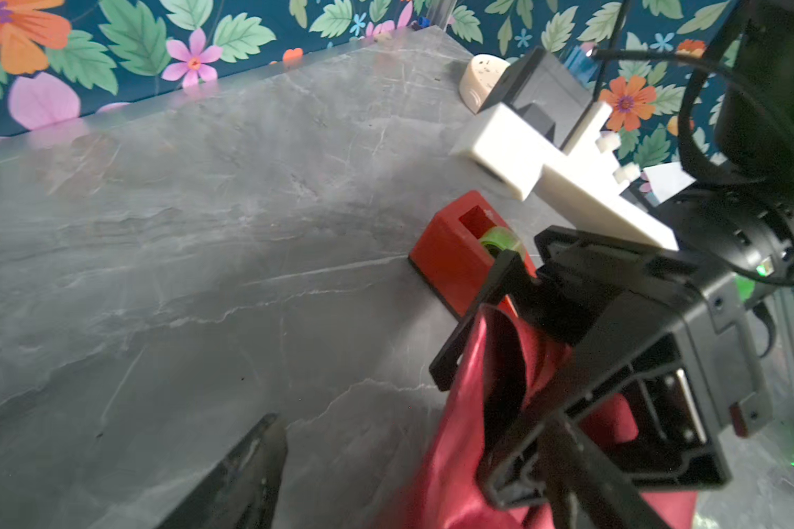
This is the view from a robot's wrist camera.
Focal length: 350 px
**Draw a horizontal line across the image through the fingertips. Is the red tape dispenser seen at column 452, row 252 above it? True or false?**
True.

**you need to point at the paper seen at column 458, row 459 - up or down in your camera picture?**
down

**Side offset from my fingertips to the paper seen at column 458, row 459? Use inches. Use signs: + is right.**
0.6

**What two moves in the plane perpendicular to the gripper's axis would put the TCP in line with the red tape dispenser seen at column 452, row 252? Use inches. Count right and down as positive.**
(1.2, 2.1)

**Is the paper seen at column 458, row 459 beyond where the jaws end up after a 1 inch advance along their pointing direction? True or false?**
False.

